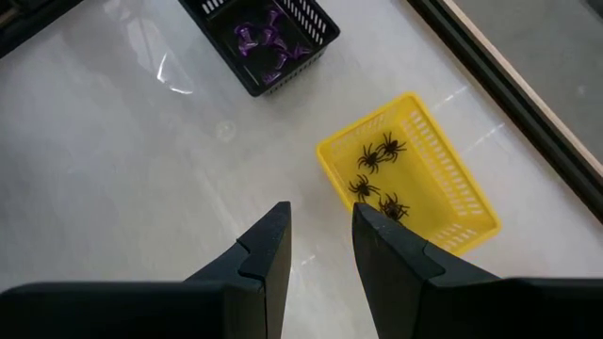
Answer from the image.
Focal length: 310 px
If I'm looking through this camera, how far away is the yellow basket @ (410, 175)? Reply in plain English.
From the viewpoint of this photo, the yellow basket @ (410, 175) is 333 millimeters away.
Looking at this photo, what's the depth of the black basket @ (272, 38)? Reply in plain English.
The black basket @ (272, 38) appears at a camera distance of 365 millimeters.
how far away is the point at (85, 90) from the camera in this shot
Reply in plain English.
The point at (85, 90) lies at roughly 380 millimeters from the camera.
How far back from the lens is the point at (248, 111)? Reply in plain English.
From the lens, the point at (248, 111) is about 361 millimeters away.
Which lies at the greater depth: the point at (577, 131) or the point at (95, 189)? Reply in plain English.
For the point at (577, 131) versus the point at (95, 189), the deeper object is the point at (577, 131).
